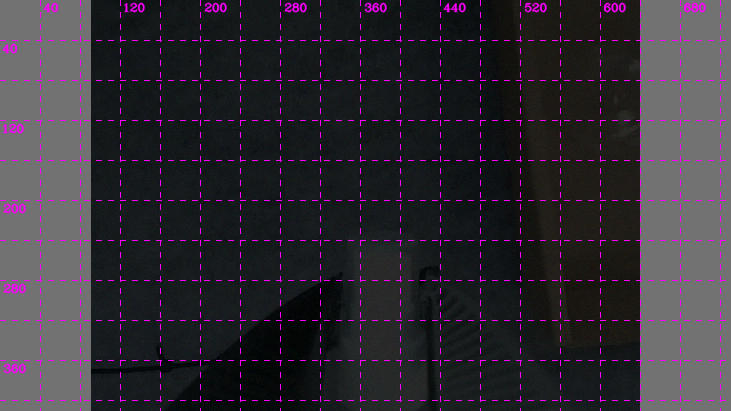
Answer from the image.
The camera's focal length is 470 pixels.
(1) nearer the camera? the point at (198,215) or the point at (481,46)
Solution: the point at (481,46)
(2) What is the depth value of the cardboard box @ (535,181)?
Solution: 13.6 cm
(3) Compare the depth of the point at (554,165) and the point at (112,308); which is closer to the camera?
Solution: the point at (554,165)
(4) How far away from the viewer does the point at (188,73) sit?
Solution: 17.9 cm
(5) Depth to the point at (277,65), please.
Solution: 17.5 cm
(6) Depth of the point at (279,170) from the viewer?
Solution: 18.6 cm
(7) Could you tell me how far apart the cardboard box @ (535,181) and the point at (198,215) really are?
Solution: 13.4 cm
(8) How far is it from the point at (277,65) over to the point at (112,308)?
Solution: 13.4 cm
